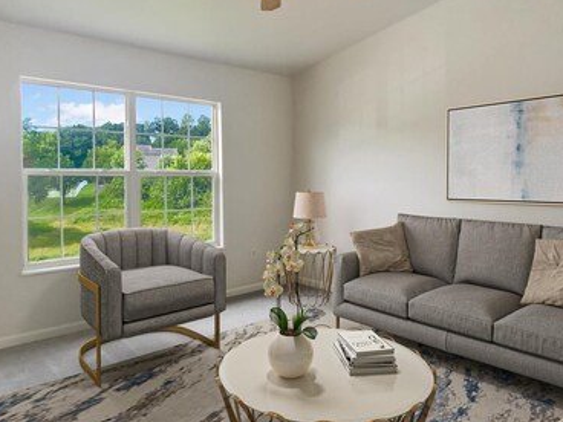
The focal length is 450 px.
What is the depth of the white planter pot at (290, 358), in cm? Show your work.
Edges: (289, 335), (289, 379)
Physical size ~ 18.5 cm
Apparent size = 379 - 335 = 44 px
Depth = focal length * physical size / apparent size = 450 * 18.5 / 44 = 189.2 cm
